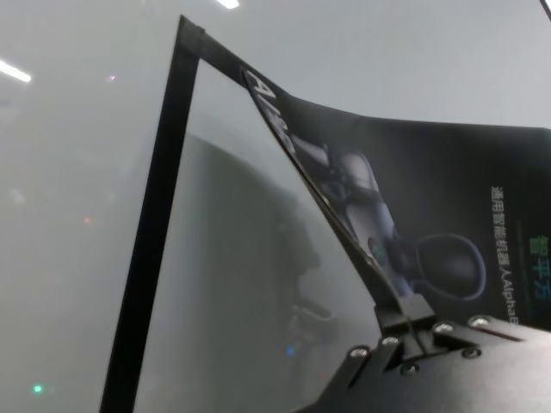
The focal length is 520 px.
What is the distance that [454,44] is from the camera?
1.712 feet

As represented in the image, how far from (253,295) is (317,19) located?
19.4 centimetres

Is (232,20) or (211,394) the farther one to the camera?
(232,20)

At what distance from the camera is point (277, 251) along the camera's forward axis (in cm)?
30.3

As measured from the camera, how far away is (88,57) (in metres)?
0.226

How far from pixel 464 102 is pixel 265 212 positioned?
1.062 feet

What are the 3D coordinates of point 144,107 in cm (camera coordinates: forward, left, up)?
(24.4, 6.5, 5.2)

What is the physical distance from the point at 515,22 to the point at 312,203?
52.2 centimetres

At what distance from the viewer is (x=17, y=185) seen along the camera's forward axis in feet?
0.654

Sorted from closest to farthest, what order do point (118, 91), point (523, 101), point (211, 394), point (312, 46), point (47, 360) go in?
point (47, 360) → point (118, 91) → point (211, 394) → point (312, 46) → point (523, 101)

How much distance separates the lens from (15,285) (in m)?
0.195

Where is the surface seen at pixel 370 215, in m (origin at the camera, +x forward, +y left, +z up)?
(0.224, -0.039, 0.000)

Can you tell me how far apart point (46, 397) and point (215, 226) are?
110 mm

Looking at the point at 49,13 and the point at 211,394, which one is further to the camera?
the point at 211,394

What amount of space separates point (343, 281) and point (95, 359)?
0.589 ft

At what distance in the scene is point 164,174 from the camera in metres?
0.249

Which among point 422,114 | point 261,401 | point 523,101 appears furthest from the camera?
point 523,101

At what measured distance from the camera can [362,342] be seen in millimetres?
358

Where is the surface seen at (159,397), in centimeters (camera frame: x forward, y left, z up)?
(23.6, 5.5, -8.2)

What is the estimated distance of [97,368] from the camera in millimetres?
215

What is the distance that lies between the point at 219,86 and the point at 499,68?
0.471 meters

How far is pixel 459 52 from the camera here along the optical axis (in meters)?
0.531
